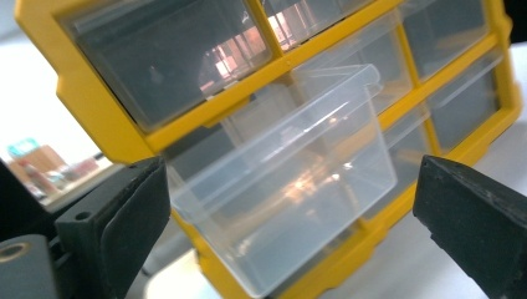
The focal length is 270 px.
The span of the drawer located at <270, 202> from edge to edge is 11.3 centimeters.
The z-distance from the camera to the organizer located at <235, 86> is 19.9 centimeters.
